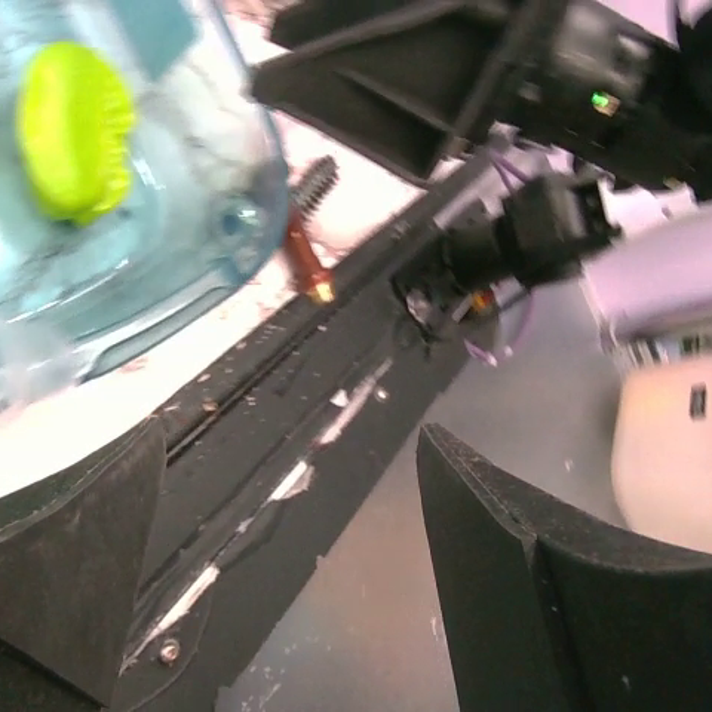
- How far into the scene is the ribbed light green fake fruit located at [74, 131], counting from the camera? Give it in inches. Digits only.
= 10.8
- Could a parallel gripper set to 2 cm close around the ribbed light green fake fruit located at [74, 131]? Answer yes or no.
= no
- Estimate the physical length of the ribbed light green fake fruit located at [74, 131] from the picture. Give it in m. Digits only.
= 0.094
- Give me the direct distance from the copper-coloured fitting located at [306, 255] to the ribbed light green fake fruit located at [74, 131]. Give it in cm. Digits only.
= 17.6
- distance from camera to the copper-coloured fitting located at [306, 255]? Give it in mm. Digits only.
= 409
